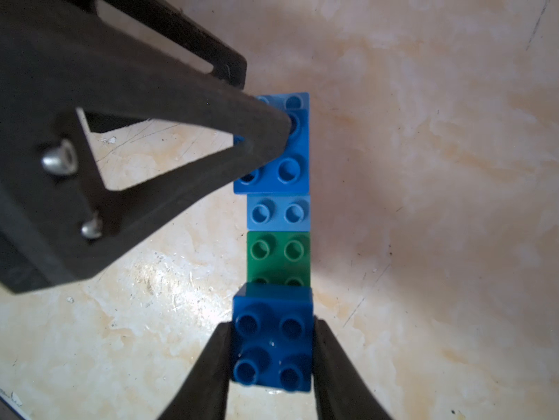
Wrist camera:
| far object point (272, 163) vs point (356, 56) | point (356, 56) |
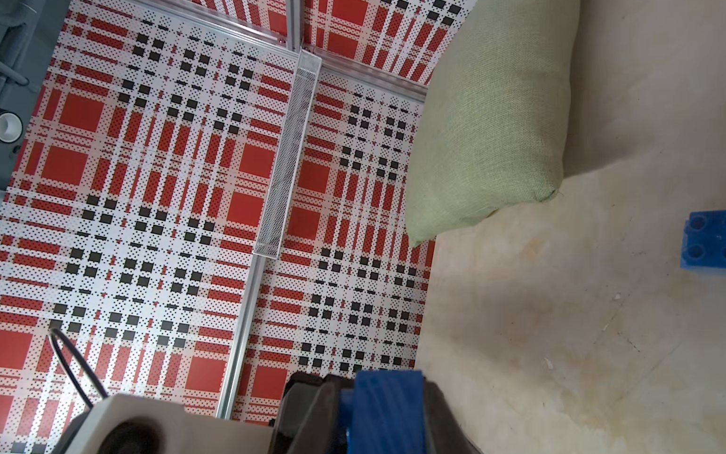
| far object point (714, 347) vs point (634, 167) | point (634, 167) |
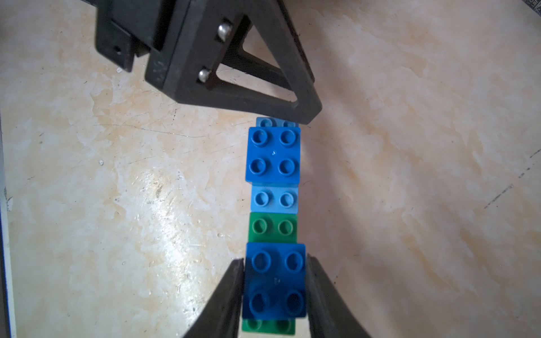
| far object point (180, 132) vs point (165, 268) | point (180, 132) |
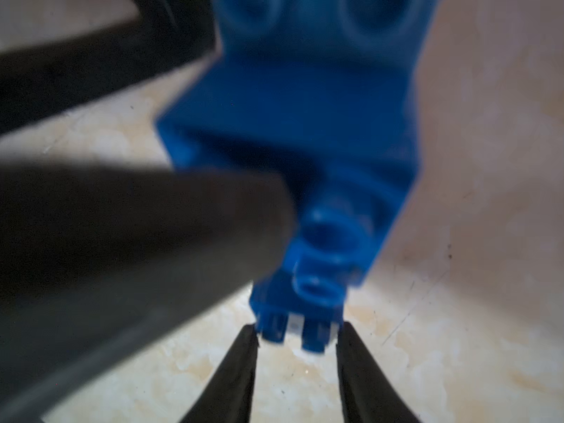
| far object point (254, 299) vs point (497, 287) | point (497, 287) |
